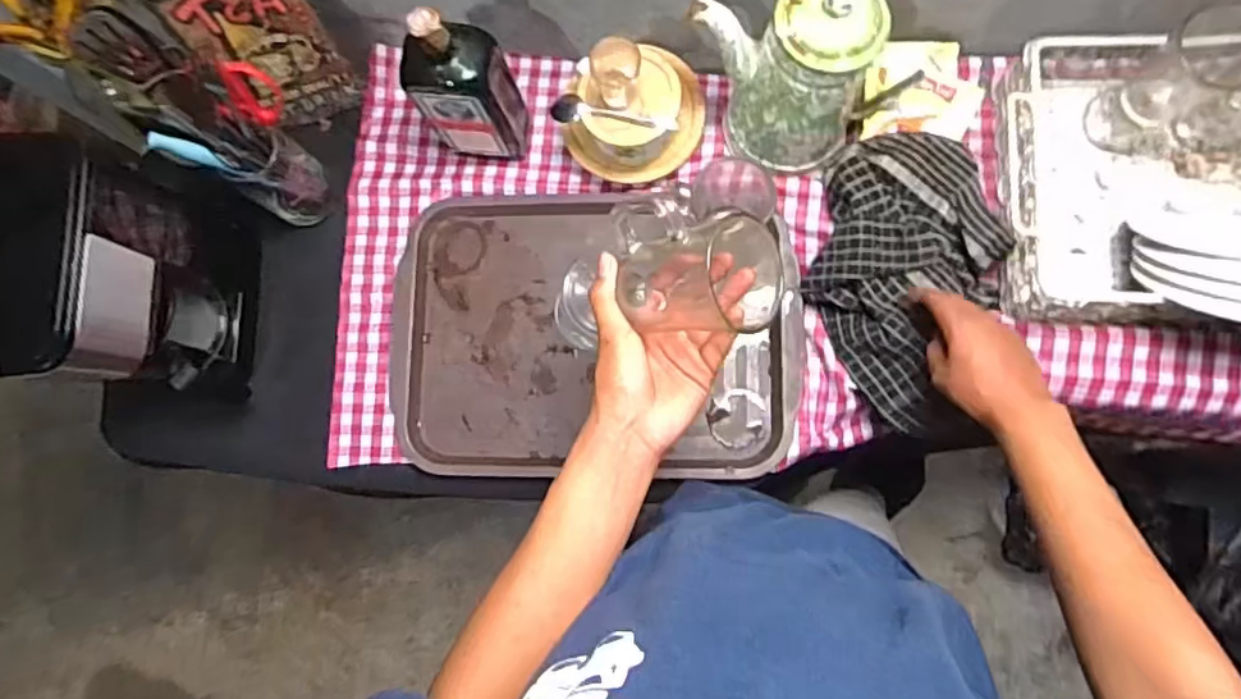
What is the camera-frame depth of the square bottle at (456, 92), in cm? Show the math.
Edge pixels: (425, 6), (490, 157)
Real size across the line of sight ≈ 16.5 cm
Size in the image = √((490 − 425)² + (157 − 6)²) = 164 px
Focal length ≈ 710 px
Depth = focal length × real size ÷ size in the image = 710 × 16.5 ÷ 164 = 71.4 cm
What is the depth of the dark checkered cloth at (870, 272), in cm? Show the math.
Edge pixels: (907, 132), (909, 434)
Real size across the line of sight ≈ 30.2 cm
Size in the image = √((909 − 907)² + (434 − 132)²) = 302 px
Depth = focal length × real size ÷ size in the image = 710 × 30.2 ÷ 302 = 71.0 cm
